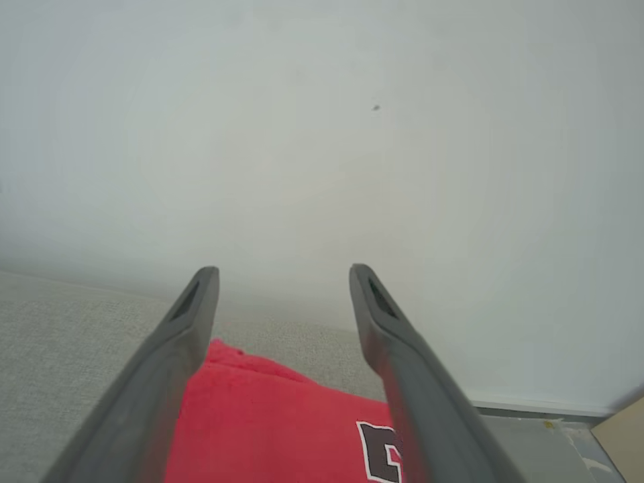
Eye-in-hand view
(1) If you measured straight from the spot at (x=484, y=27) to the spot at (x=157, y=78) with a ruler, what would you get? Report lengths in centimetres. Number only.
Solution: 30.9
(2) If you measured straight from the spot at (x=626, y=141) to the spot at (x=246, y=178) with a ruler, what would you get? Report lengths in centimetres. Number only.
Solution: 42.9
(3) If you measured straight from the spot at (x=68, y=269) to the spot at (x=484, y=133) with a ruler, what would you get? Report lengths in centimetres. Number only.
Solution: 52.8
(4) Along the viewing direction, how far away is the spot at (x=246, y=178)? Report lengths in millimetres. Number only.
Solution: 368
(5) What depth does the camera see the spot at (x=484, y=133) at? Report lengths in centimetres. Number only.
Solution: 37.0
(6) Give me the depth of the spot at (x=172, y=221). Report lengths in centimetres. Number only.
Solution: 38.4
